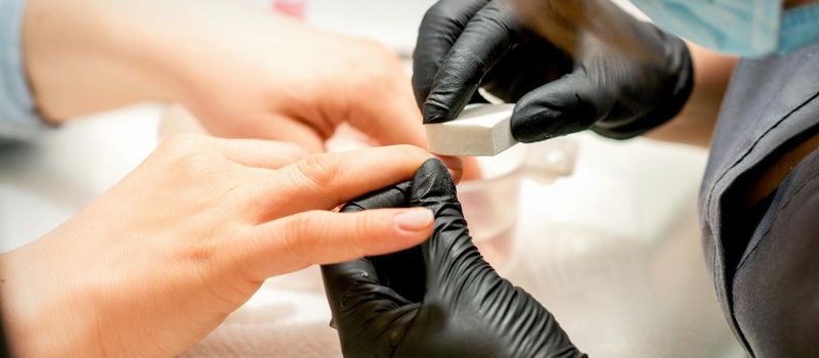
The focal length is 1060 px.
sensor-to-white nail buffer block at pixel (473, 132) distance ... 38.9cm.
